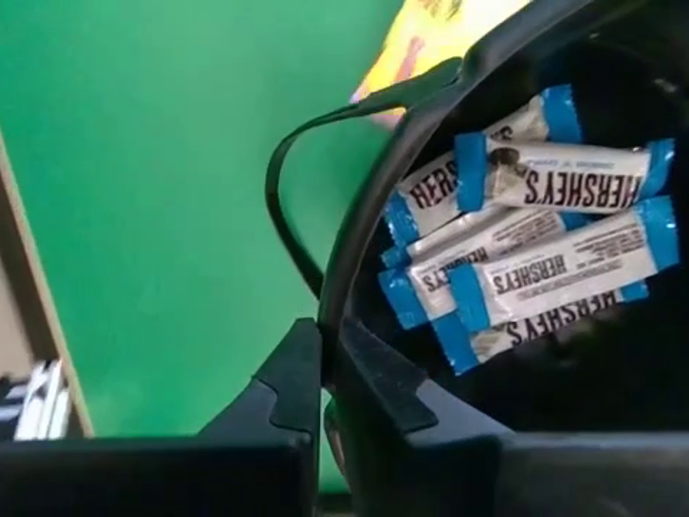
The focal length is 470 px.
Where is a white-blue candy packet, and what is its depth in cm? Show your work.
Location: (414, 285)
Edge pixels: (390, 305), (573, 214)
Span in the image = √((573 − 390)² + (305 − 214)²) = 204 px
Physical span ≈ 6.2 cm
Depth = focal length × physical span / span in the image = 470 × 6.2 / 204 = 14.3 cm
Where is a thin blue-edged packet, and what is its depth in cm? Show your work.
Location: (615, 252)
Edge pixels: (456, 306), (676, 228)
Span in the image = √((676 − 456)² + (306 − 228)²) = 233 px
Physical span ≈ 6.8 cm
Depth = focal length × physical span / span in the image = 470 × 6.8 / 233 = 13.7 cm
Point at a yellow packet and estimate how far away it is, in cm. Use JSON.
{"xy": [439, 26], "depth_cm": 20.5}
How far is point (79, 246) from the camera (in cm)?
26.1
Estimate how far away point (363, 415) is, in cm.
7.4
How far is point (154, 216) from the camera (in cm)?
25.1
